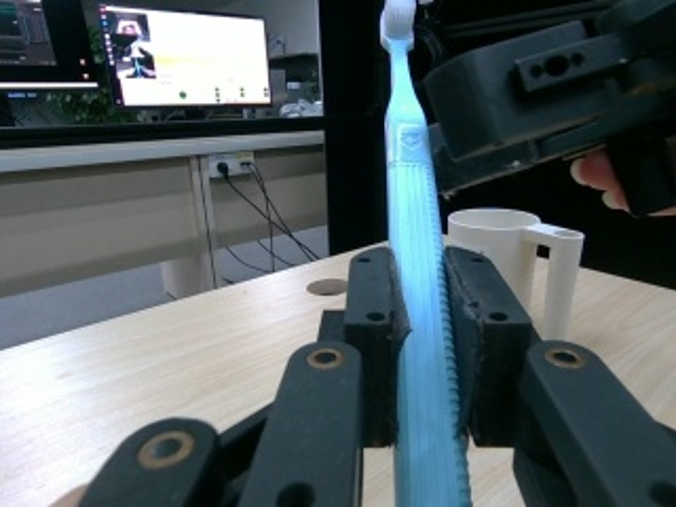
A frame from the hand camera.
<question>The mug at [508, 254] or point [649, 434], which one's closer?</question>
<answer>point [649, 434]</answer>
<question>the toothbrush at [412, 212] further than 60 millimetres from cam
Write 1 for yes and 0 for no.</question>
<answer>1</answer>
<question>In this photo, does point [252, 28] lie less than 1000 millimetres from the point the shot was taken from? Write 1 for yes and 0 for no.</question>
<answer>0</answer>
<question>Check the photo: how much farther is point [170, 87] than point [91, 144]? A rough figure will do. Write numbers in words.</question>
<answer>seven hundred sixty-one millimetres</answer>
<question>From this vantage point, how far off is point [248, 284]? A rough figure will do. Write numbers in words.</question>
<answer>five hundred thirty-three millimetres</answer>
<question>Depth estimate for point [113, 157], please. A rough figure will do. Write numbers in words.</question>
<answer>one thousand three hundred ninety-four millimetres</answer>
